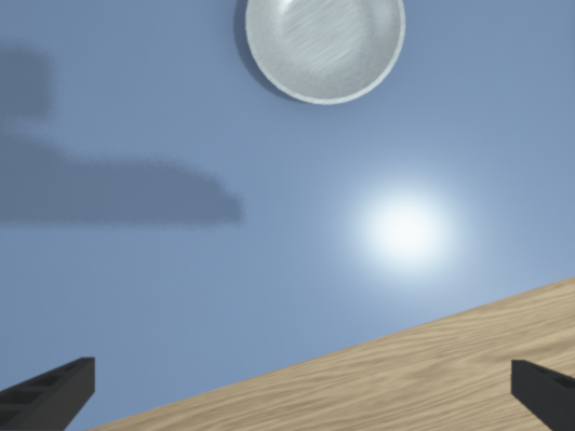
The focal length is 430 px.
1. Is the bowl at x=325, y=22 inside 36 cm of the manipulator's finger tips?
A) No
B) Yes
B) Yes
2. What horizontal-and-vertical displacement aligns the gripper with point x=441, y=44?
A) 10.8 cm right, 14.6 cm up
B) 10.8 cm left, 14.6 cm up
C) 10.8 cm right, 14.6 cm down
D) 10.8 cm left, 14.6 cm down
A) 10.8 cm right, 14.6 cm up
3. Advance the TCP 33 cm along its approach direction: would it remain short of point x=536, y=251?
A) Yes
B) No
B) No
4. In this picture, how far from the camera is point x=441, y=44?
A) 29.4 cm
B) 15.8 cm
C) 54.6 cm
A) 29.4 cm
